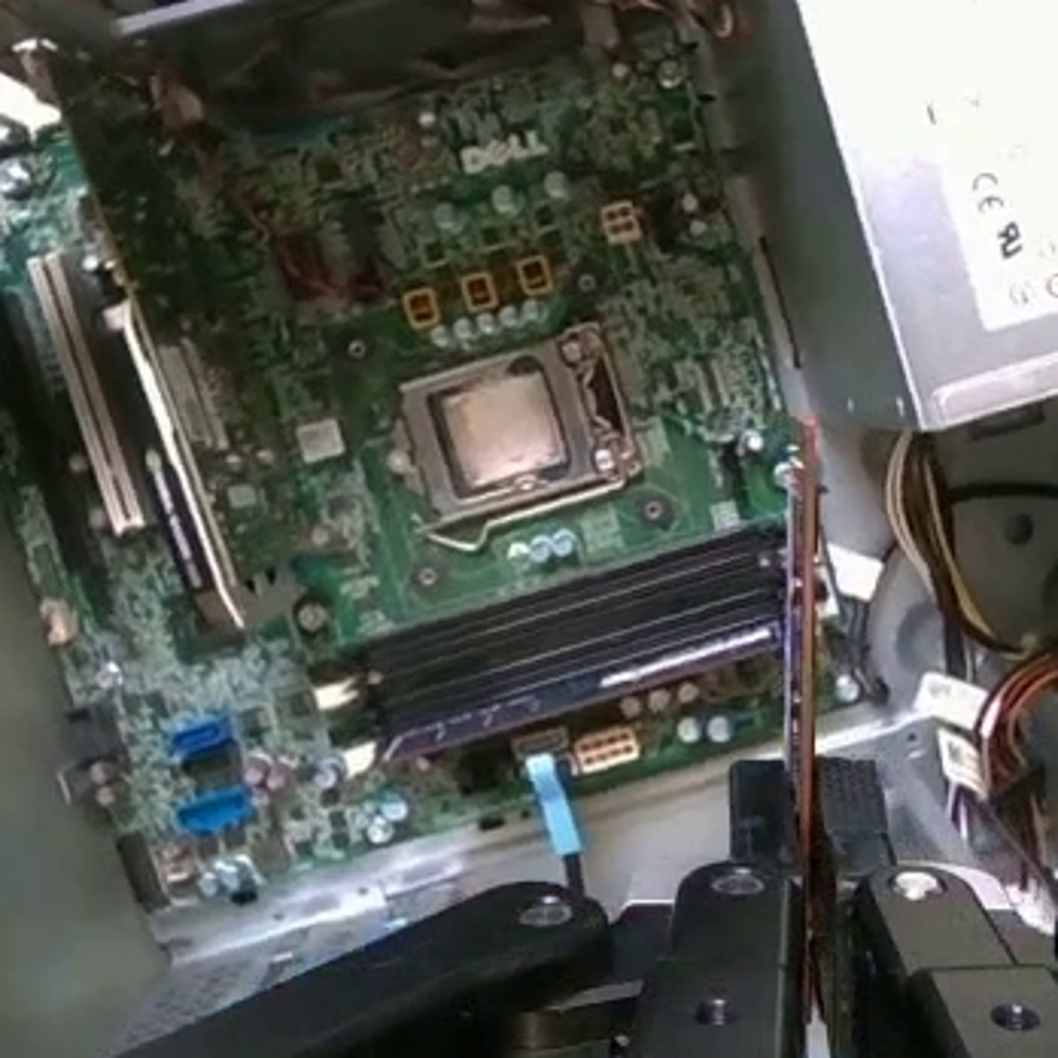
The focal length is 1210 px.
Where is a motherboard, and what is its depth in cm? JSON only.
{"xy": [378, 405], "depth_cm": 38.0}
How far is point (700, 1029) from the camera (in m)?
0.091
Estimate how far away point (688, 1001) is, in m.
0.095
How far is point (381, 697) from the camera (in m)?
0.378
